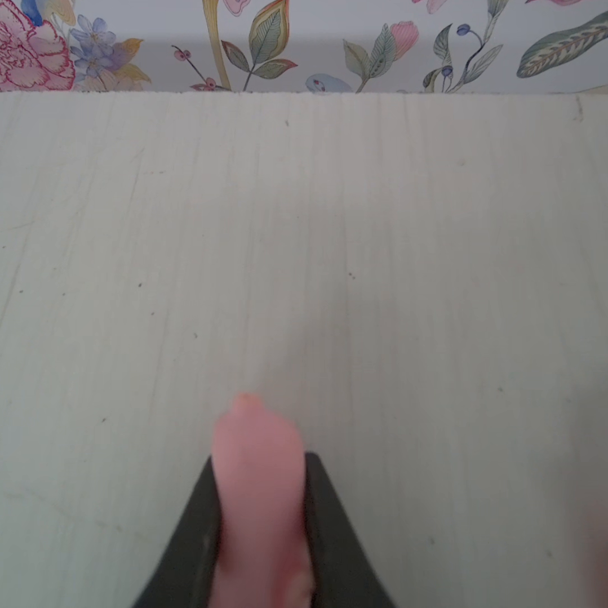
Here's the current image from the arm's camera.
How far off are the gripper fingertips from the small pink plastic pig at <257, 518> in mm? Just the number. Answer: 20
